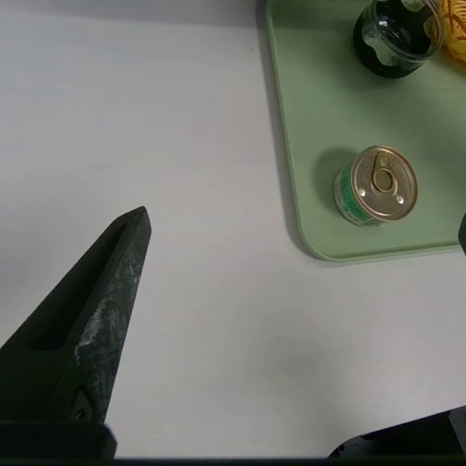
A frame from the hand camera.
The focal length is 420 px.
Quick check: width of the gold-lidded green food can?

approx. 7.2 cm

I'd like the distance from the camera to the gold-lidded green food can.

approx. 34.7 cm

